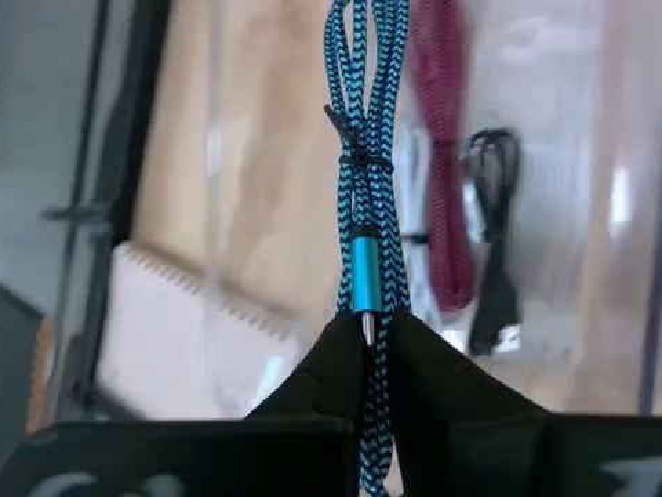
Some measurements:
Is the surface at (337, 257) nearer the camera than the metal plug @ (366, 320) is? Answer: nope
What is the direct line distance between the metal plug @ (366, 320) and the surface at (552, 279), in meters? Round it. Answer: roughly 0.16 m
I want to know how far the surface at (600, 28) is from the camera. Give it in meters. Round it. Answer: roughly 0.21 m
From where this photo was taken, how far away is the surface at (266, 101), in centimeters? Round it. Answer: roughly 30 cm
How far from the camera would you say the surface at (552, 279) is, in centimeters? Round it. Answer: roughly 22 cm
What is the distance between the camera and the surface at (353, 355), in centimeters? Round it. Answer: roughly 8 cm
